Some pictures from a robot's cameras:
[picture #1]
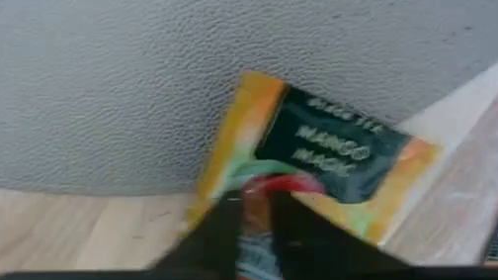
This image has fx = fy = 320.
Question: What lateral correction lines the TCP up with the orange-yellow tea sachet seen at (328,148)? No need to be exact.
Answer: Right: 20mm.

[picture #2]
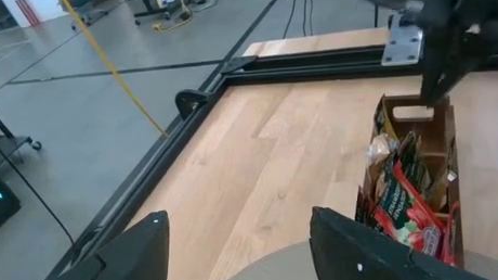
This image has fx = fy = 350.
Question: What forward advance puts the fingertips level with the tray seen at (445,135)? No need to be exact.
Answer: 240mm.

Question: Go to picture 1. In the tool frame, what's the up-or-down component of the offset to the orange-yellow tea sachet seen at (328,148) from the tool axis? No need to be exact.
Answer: Up: 23mm.

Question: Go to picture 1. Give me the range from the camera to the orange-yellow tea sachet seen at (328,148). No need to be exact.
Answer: 89mm.

